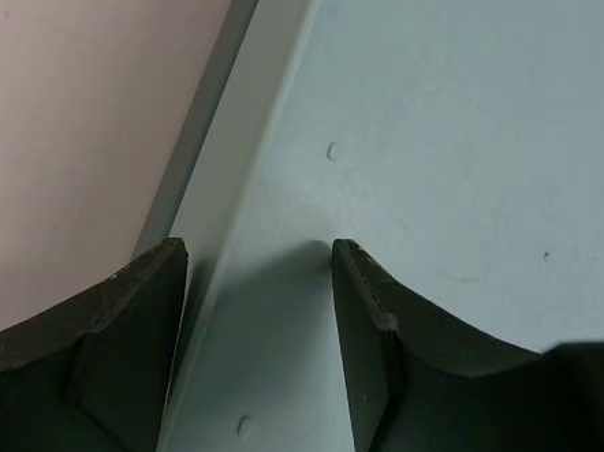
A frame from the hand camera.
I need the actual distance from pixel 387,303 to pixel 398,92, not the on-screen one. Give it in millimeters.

Roughly 85 millimeters in a straight line.

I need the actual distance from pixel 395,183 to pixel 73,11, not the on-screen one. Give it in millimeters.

Roughly 216 millimeters in a straight line.

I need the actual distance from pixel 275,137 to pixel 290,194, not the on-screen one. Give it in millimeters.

Roughly 16 millimeters in a straight line.

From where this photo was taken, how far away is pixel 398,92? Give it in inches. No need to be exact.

Maybe 6 inches.

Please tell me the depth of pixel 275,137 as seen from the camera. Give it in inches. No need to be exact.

It's about 6 inches away.

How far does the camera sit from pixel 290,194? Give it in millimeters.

147 millimeters from the camera.

